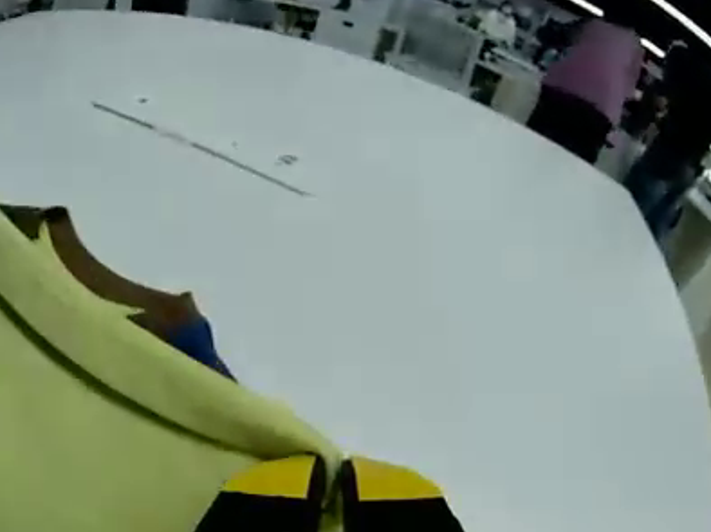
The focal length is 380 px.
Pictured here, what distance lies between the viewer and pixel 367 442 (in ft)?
0.517

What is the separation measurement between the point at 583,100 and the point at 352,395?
175.8 centimetres

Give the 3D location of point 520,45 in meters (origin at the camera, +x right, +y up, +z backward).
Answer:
(2.566, 3.351, -4.757)

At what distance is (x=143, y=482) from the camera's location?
0.358 feet

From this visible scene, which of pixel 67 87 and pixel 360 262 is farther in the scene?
pixel 67 87

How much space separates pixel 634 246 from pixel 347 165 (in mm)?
425

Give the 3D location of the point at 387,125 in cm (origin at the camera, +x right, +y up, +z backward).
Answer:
(4.1, 17.5, -45.5)

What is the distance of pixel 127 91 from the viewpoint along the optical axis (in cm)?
37.1

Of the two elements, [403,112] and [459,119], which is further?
[459,119]

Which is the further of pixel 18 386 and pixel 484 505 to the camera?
pixel 484 505

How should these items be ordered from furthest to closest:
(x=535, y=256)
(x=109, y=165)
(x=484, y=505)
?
(x=535, y=256)
(x=109, y=165)
(x=484, y=505)

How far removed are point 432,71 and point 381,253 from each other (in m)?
1.983

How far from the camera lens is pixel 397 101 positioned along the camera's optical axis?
0.550 meters

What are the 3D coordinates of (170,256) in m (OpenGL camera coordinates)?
(-0.107, 0.006, -0.205)

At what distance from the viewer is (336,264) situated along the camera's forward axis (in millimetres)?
239

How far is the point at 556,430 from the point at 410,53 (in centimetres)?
214.1

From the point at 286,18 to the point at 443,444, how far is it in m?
3.291

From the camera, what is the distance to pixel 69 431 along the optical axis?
11.1 cm

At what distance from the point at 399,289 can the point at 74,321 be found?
0.596ft

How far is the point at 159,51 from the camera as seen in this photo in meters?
0.525

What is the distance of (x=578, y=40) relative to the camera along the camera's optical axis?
137.6 centimetres

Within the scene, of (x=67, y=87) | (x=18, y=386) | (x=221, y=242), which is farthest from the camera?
(x=67, y=87)

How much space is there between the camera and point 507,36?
4.665 meters
